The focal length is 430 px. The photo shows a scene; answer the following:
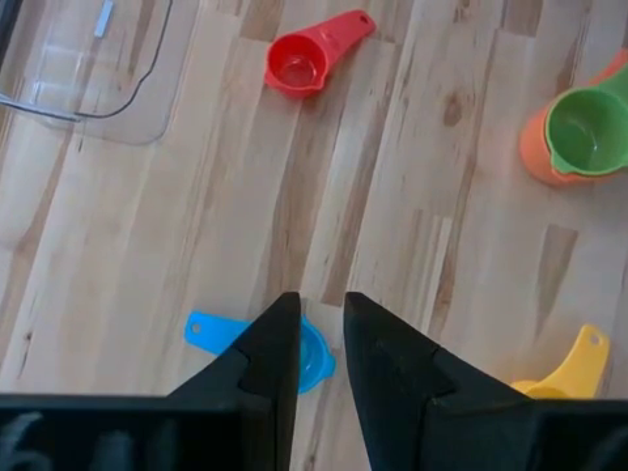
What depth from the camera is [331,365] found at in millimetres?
381

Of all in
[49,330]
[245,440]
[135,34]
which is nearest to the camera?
[245,440]

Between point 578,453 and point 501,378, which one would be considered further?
point 501,378

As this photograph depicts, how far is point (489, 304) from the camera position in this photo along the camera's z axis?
427 mm

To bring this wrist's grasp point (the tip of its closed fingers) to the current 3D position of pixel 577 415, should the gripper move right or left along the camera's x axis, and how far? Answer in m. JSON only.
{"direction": "right", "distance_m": 0.019}

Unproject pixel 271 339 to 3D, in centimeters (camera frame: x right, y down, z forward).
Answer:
(-0.8, 1.9, 7.7)

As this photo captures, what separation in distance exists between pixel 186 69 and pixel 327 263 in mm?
249

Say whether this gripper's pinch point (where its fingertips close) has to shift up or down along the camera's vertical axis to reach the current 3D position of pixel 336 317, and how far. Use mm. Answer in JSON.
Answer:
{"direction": "down", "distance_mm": 60}

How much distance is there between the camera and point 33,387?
1.298 ft

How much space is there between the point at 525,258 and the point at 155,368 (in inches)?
15.04

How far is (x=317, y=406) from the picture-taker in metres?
0.409

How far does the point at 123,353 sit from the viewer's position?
404mm

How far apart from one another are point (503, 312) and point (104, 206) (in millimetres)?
413

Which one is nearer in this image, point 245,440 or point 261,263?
point 245,440

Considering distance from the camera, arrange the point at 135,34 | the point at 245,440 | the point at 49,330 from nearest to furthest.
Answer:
the point at 245,440 < the point at 49,330 < the point at 135,34

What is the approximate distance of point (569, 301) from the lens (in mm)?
431

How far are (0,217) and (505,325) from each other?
51.9 cm

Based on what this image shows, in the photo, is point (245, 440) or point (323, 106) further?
point (323, 106)

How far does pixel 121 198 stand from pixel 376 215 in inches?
10.18

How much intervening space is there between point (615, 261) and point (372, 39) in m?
0.332

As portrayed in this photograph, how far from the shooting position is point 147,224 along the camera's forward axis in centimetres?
41.7

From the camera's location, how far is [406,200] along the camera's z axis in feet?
1.421

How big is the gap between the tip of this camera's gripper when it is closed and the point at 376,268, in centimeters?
32.0

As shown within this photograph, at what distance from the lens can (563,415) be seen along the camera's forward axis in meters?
0.037

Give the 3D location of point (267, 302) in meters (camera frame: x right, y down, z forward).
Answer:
(-0.046, 0.066, 0.416)

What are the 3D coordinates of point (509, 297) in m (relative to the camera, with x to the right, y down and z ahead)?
(0.192, 0.061, 0.429)

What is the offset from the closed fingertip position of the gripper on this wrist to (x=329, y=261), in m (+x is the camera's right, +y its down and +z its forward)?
(0.011, 0.005, 0.313)
